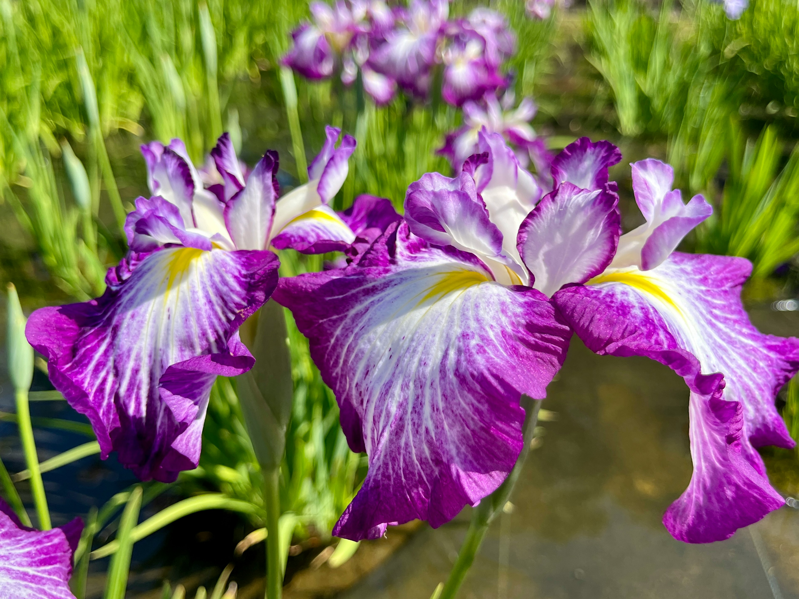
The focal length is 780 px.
Before I pick it up, is the green leaf near 268,384 wider than 4 cm? Write 1 for yes and 0 for no.
0
I'm about to grab the purple speckled petal near 426,375. How wide is it? Round it.
approximately 8 cm
How far is the green stem near 32,459 located from the green leaf near 268,384? Round it.
approximately 11 cm
Need to know the nearer one: the purple speckled petal near 426,375 or the green stem near 32,459.
the purple speckled petal
